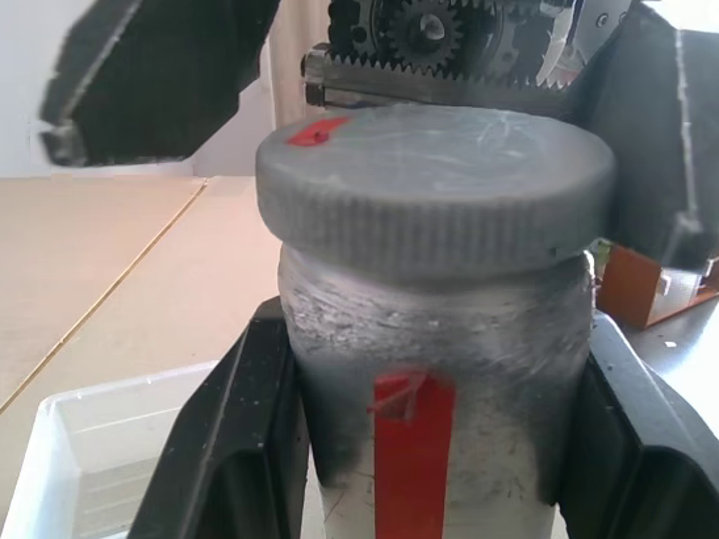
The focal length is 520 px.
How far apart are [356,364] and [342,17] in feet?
0.25

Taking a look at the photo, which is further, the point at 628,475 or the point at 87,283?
the point at 87,283

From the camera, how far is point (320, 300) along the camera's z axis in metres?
0.06

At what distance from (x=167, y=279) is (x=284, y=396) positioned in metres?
0.41

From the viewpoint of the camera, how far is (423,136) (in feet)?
0.22

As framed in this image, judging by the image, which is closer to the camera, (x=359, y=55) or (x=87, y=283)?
(x=359, y=55)

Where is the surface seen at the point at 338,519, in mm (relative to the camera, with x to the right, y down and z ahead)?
(-3, 39, 80)

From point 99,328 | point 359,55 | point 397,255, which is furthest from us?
point 99,328

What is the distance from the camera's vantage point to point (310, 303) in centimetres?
6.4

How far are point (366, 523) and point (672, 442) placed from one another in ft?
0.14

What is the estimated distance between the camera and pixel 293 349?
0.235 ft

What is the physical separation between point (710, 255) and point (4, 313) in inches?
18.32

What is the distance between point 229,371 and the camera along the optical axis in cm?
6.9

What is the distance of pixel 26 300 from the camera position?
16.40 inches

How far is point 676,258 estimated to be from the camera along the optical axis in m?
0.05

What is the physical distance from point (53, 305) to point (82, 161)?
15.94 inches

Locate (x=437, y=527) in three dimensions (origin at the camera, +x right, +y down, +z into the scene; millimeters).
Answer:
(11, 36, 71)

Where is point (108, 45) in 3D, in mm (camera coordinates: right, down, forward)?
(-30, -27, 62)

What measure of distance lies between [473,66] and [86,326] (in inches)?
14.44

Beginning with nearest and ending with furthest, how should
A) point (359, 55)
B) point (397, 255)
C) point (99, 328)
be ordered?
point (397, 255) < point (359, 55) < point (99, 328)

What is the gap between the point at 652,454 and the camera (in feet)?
0.19

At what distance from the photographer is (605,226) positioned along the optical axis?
6.0 centimetres

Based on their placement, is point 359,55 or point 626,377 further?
point 359,55
